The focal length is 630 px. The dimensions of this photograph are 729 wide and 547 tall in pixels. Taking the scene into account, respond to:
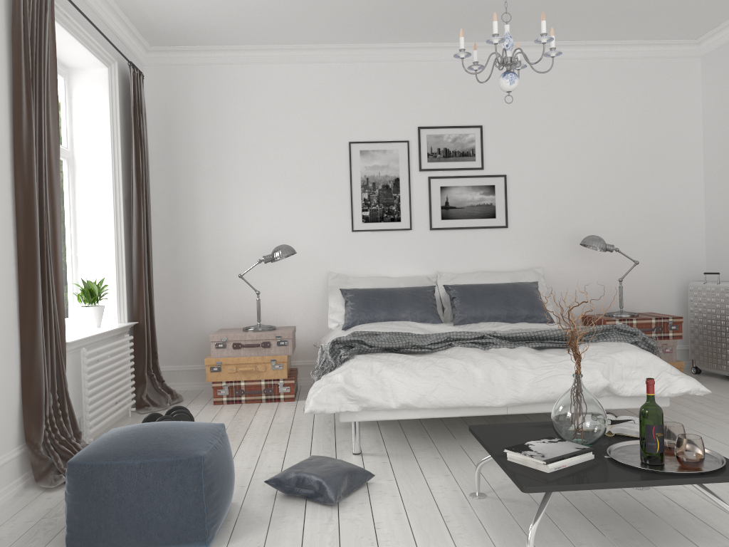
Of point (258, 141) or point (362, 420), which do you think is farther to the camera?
point (258, 141)

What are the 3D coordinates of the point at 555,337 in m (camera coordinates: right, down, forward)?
(1.19, 0.40, 3.92)

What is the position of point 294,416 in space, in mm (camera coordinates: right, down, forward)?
(-500, 1018, 4504)

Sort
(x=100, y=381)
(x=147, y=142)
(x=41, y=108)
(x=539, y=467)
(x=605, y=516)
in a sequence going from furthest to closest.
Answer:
(x=147, y=142) > (x=100, y=381) > (x=41, y=108) > (x=605, y=516) > (x=539, y=467)

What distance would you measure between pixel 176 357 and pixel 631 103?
4.76 metres

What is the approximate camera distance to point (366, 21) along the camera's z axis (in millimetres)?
5105

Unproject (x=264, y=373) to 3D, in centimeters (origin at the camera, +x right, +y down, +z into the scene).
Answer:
(-79, 79, 497)

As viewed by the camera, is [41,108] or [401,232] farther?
[401,232]

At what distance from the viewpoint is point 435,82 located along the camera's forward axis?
5745 millimetres

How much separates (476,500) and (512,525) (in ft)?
0.96

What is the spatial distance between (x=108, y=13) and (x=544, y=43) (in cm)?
323

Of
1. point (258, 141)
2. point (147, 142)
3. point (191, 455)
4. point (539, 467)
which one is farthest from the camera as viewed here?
point (258, 141)

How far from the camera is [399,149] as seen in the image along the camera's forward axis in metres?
5.73

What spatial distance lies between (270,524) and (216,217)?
3.52 m

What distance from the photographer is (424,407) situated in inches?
134

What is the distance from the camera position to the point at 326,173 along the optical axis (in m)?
5.70

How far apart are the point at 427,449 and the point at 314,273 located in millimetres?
2478

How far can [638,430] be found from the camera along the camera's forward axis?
8.48 ft

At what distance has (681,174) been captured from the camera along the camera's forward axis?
5883 millimetres

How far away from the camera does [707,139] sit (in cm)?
583

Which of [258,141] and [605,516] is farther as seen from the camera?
[258,141]

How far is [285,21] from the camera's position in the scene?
505 centimetres

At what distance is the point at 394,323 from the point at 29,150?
9.28 ft
